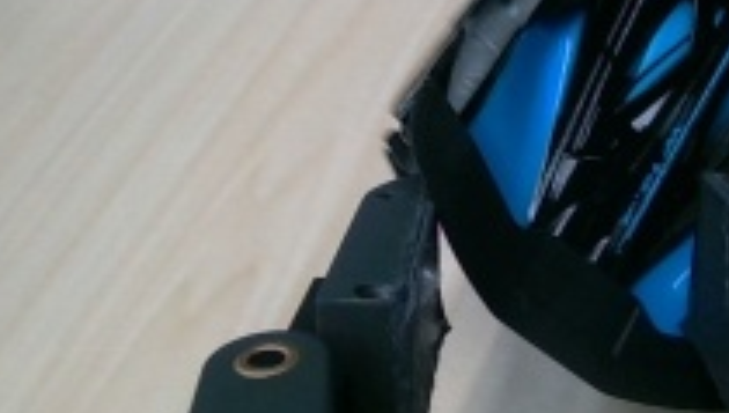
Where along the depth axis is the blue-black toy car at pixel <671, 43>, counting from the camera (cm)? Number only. 9.9
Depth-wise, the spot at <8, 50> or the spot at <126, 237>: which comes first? spot at <126, 237>
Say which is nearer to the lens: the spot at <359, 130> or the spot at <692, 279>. spot at <692, 279>
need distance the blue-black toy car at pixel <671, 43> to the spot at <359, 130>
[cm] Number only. 12.5
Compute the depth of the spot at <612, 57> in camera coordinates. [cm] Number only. 9.8
